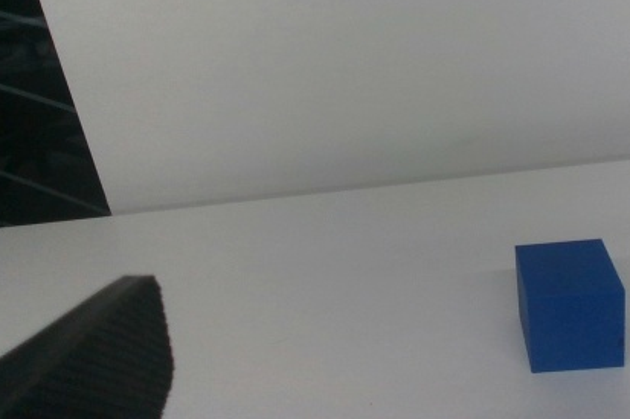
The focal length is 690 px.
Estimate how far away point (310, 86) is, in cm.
61.0
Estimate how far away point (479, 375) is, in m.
0.380
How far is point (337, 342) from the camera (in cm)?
41.8
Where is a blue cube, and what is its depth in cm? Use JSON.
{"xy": [569, 284], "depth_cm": 35.8}
